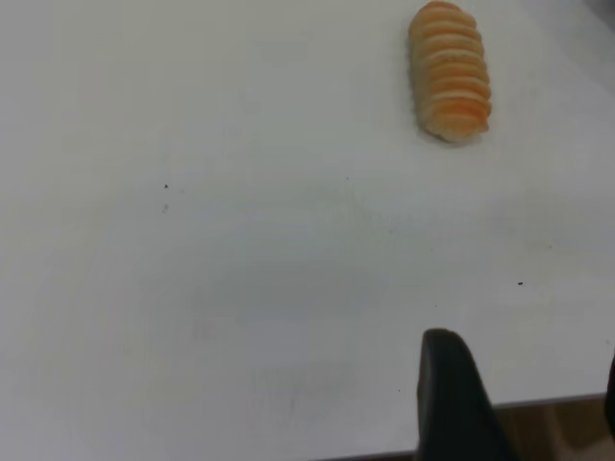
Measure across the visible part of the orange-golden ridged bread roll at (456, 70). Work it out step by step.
Actual span ≈ 6.3 cm
Edge pixels: (412, 75), (486, 67)
Apparent span = sqrt((486 - 412)^2 + (75 - 67)^2) = 74 px
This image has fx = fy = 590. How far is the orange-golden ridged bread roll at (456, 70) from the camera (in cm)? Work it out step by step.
Depth = focal length * actual span / apparent span = 590 * 6.3 / 74 = 50.2 cm
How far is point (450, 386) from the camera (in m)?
0.10
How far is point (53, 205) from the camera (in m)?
0.49
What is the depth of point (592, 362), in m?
0.12
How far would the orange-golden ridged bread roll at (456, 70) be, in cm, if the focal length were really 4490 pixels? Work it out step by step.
Depth = focal length * actual span / apparent span = 4490 * 6.3 / 74 = 382.3 cm
